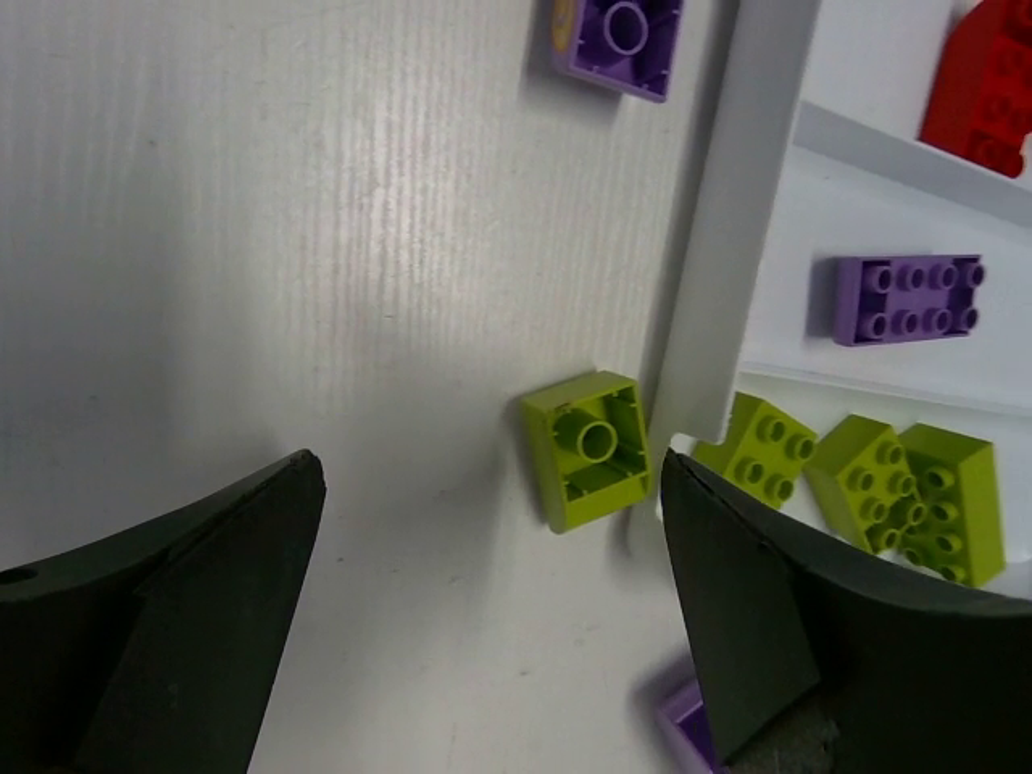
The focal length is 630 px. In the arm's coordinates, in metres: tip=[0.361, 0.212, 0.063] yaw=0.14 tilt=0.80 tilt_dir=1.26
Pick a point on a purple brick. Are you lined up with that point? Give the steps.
Purple brick: at (897, 299)
Going straight down, the gripper lands at: (431, 423)
Error right in the image: about 0.166 m
Error up in the image: about 0.038 m
Image right, in the arm's axes = (cos(yaw), sin(yaw)) = (cos(0.14), sin(0.14)) = (0.990, 0.140)
Image up, in the arm's axes = (-sin(yaw), cos(yaw)) = (-0.140, 0.990)
Move = error right * image right + error up * image up = 0.166 * (0.990, 0.140) + 0.038 * (-0.140, 0.990) = (0.159, 0.061) m
Target = tip + move = (0.361, 0.212) + (0.159, 0.061) = (0.520, 0.273) m
Distance to move = sqrt(0.159^2 + 0.061^2) = 0.170 m
Lined up (within 0.02 m)? 0.170 >= 0.02, so no
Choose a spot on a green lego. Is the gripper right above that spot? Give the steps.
Green lego: at (586, 423)
Going straight down, the gripper lands at: (431, 423)
Error right in the image: about 0.042 m
Error up in the image: about 0.001 m
Image right, in the arm's axes = (cos(yaw), sin(yaw)) = (cos(0.14), sin(0.14)) = (0.990, 0.140)
Image up, in the arm's axes = (-sin(yaw), cos(yaw)) = (-0.140, 0.990)
Move = error right * image right + error up * image up = 0.042 * (0.990, 0.140) + 0.001 * (-0.140, 0.990) = (0.041, 0.007) m
Target = tip + move = (0.361, 0.212) + (0.041, 0.007) = (0.402, 0.219) m
Distance to move = sqrt(0.041^2 + 0.007^2) = 0.042 m
Lined up (within 0.02 m)? 0.042 >= 0.02, so no
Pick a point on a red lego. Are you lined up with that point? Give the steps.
Red lego: at (979, 105)
Going straight down, the gripper lands at: (431, 423)
Error right in the image: about 0.193 m
Error up in the image: about 0.105 m
Image right, in the arm's axes = (cos(yaw), sin(yaw)) = (cos(0.14), sin(0.14)) = (0.990, 0.140)
Image up, in the arm's axes = (-sin(yaw), cos(yaw)) = (-0.140, 0.990)
Move = error right * image right + error up * image up = 0.193 * (0.990, 0.140) + 0.105 * (-0.140, 0.990) = (0.176, 0.131) m
Target = tip + move = (0.361, 0.212) + (0.176, 0.131) = (0.537, 0.343) m
Distance to move = sqrt(0.176^2 + 0.131^2) = 0.219 m
Lined up (within 0.02 m)? 0.219 >= 0.02, so no
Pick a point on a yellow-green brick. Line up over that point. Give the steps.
Yellow-green brick: at (958, 540)
Going straight down, the gripper lands at: (431, 423)
Error right in the image: about 0.210 m
Error up in the image: about -0.060 m
Image right, in the arm's axes = (cos(yaw), sin(yaw)) = (cos(0.14), sin(0.14)) = (0.990, 0.140)
Image up, in the arm's axes = (-sin(yaw), cos(yaw)) = (-0.140, 0.990)
Move = error right * image right + error up * image up = 0.210 * (0.990, 0.140) + (-0.060) * (-0.140, 0.990) = (0.216, -0.030) m
Target = tip + move = (0.361, 0.212) + (0.216, -0.030) = (0.577, 0.182) m
Distance to move = sqrt(0.216^2 + (-0.030)^2) = 0.218 m
Lined up before moving (within 0.02 m)? 0.218 >= 0.02, so no
